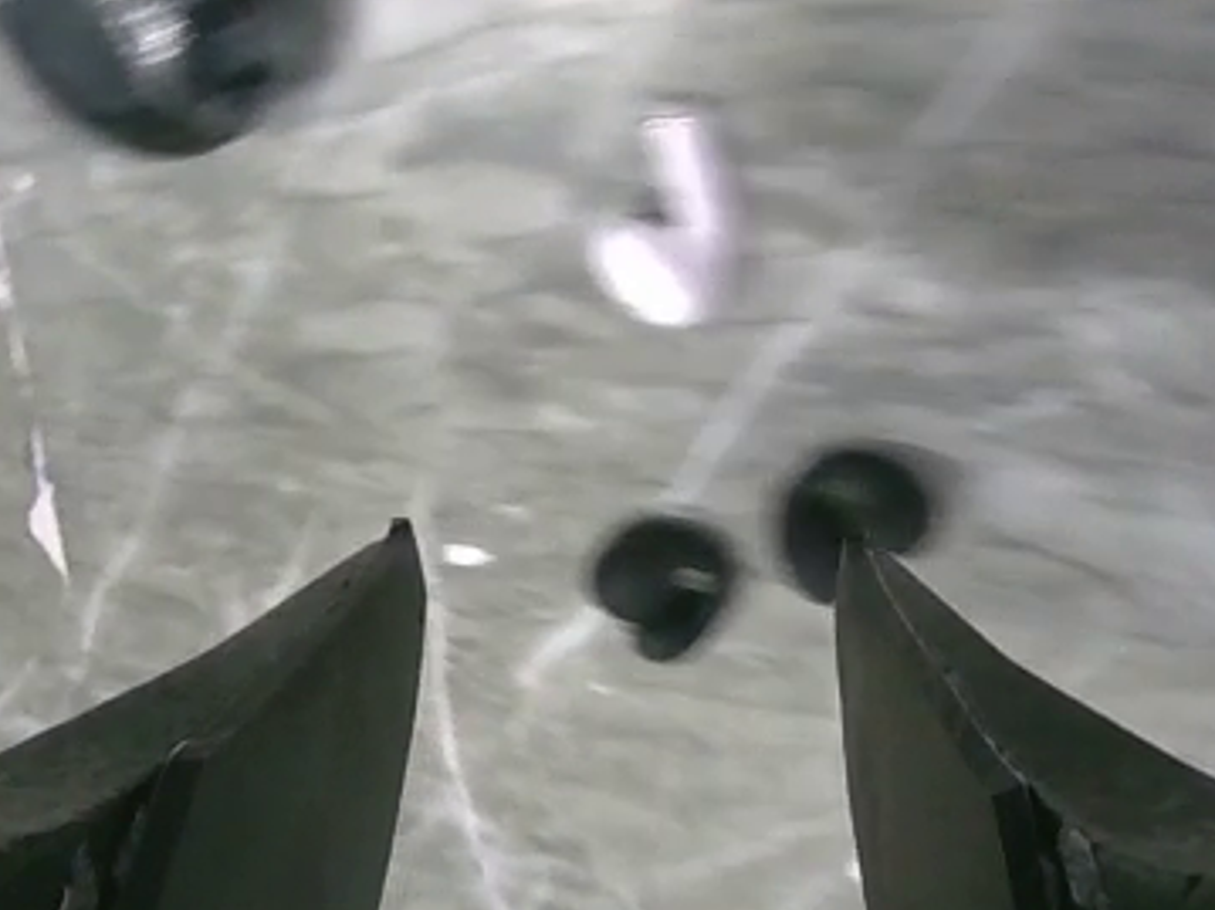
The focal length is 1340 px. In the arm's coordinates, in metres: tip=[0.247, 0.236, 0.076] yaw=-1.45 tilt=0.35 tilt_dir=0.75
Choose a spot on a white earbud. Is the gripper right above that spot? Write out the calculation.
White earbud: pixel (665, 265)
Going straight down, the gripper lands at: (731, 297)
Offset right in the image ≈ -0.010 m
Offset up in the image ≈ 0.005 m
Image right, in the arm's axes = (cos(yaw), sin(yaw)) = (cos(-1.45), sin(-1.45)) = (0.121, -0.993)
Image up, in the arm's axes = (-sin(yaw), cos(yaw)) = (0.993, 0.121)
Move = offset right × image right + offset up × image up = -0.010 × (0.121, -0.993) + 0.005 × (0.993, 0.121) = (0.004, 0.011) m
Target = tip + move = (0.247, 0.236) + (0.004, 0.011) = (0.251, 0.247) m
Length of the move = √(0.004² + 0.011²) = 0.012 m
Lined up (within 0.02 m)? 0.012 < 0.02, so yes
